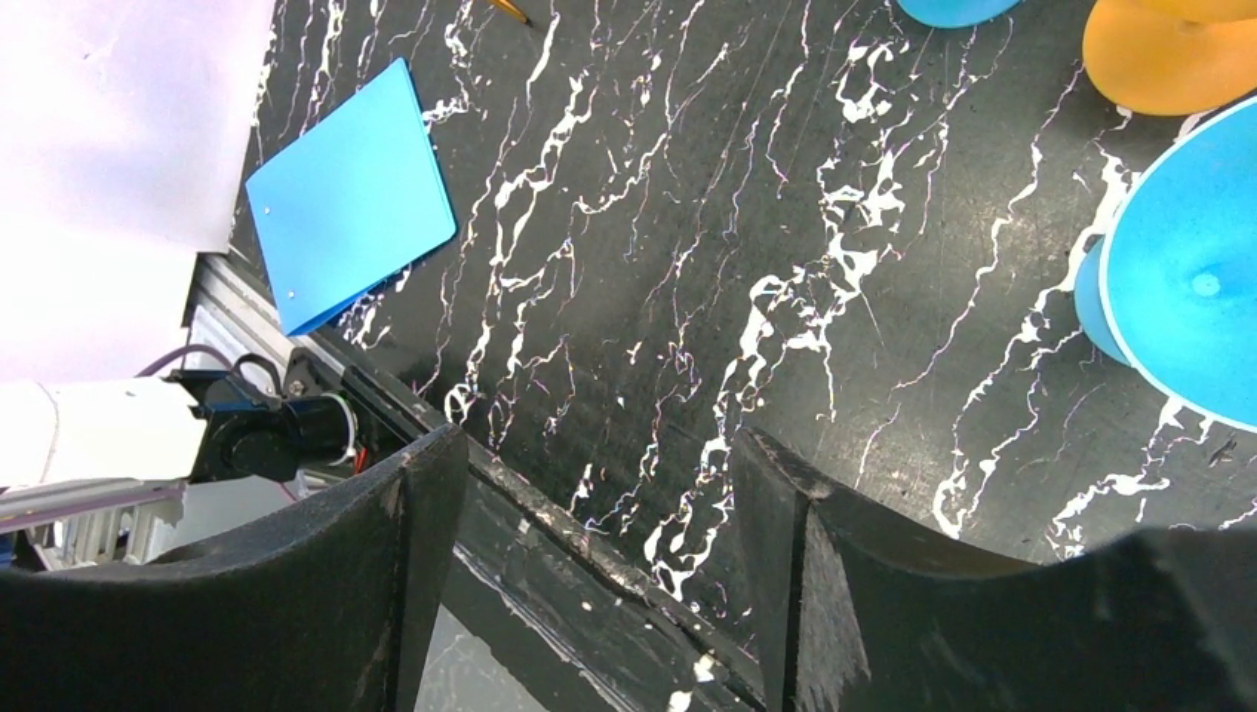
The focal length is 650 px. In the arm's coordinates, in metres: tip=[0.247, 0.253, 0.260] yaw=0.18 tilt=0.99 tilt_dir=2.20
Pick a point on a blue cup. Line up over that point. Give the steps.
Blue cup: at (1198, 221)
Where the gripper would land: (852, 385)
Offset right in the image: about 0.131 m
Offset up in the image: about 0.061 m
Image right, in the arm's axes = (cos(yaw), sin(yaw)) = (cos(0.18), sin(0.18)) = (0.984, 0.179)
Image up, in the arm's axes = (-sin(yaw), cos(yaw)) = (-0.179, 0.984)
Move = offset right * image right + offset up * image up = 0.131 * (0.984, 0.179) + 0.061 * (-0.179, 0.984) = (0.118, 0.083) m
Target = tip + move = (0.247, 0.253) + (0.118, 0.083) = (0.365, 0.336) m
Distance to move = sqrt(0.118^2 + 0.083^2) = 0.144 m
Lined up before moving (within 0.02 m)? 0.144 >= 0.02, so no
